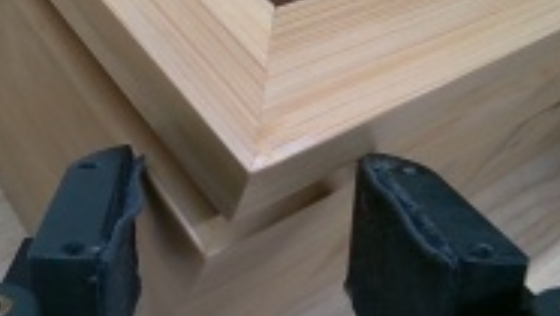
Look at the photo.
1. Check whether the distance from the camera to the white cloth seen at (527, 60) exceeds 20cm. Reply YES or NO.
White cloth not visible
2. Point to the box, then give the depth in centimeters.
(383, 25), 10.5cm
